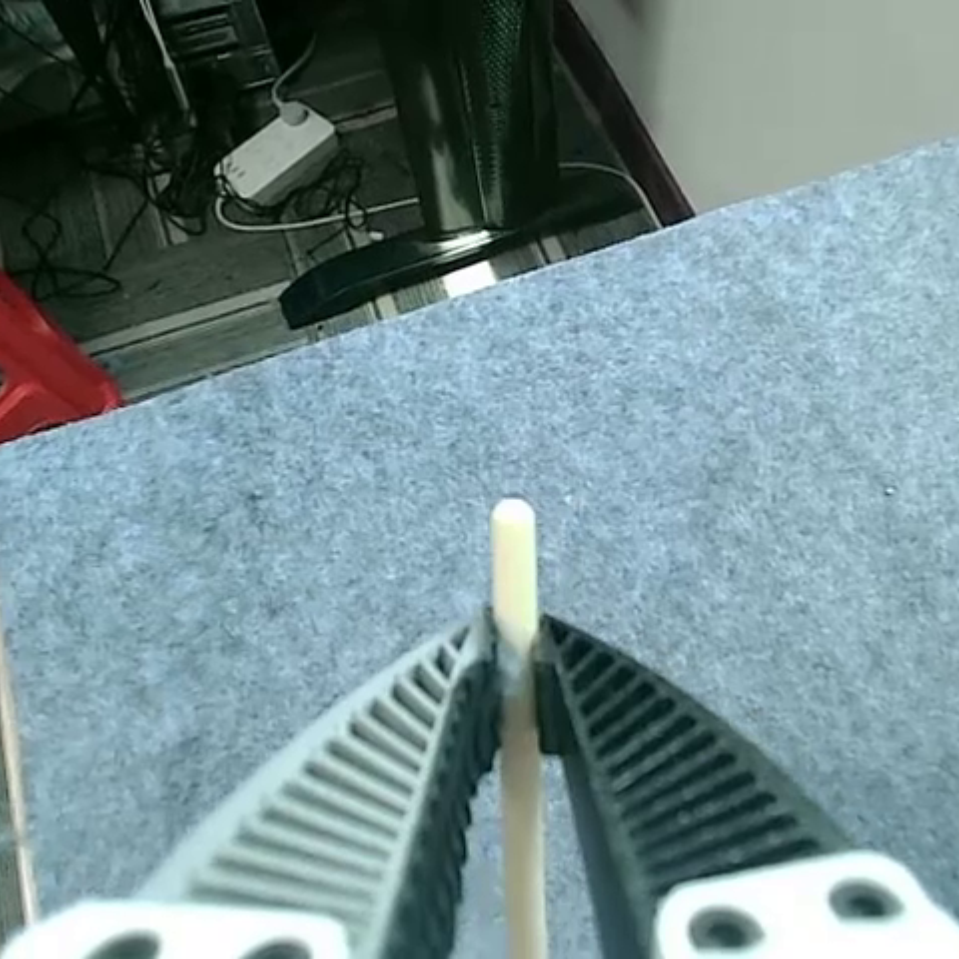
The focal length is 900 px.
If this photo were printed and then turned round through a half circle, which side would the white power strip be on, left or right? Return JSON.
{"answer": "right"}

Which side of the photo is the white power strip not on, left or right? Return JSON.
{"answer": "right"}

